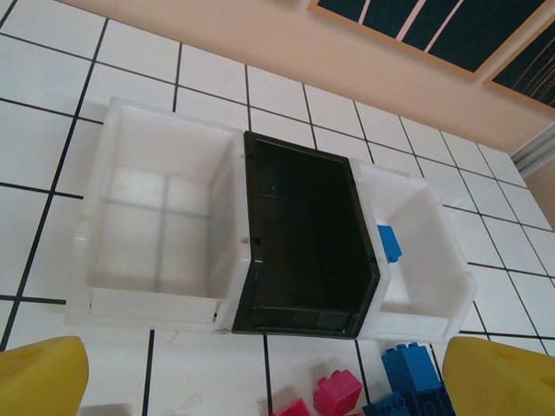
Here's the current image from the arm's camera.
Query: In the frame, is the white bin at pixel 164,252 to the right or to the left of the small blue plastic brick at pixel 411,372?
Result: left
Query: Right or left — which way should the gripper go to line up with the stray blue brick at pixel 392,250?
Result: right
Query: If the gripper travels 3.8 inches the way it's pointing, do its fingertips pass the point level with the white bin at pixel 164,252?
Result: no
Query: Relative to the photo, should the stray blue brick at pixel 392,250 be pushed down or up so it arrives at the small blue plastic brick at pixel 411,372?
Result: down
Query: The white bin at pixel 164,252 remains still. In the picture, must the small blue plastic brick at pixel 411,372 travel down or up to get to it?
Result: up
Query: Is the gripper's fingertip position past the small blue plastic brick at pixel 411,372 after moving 10 inches forward?
Result: yes
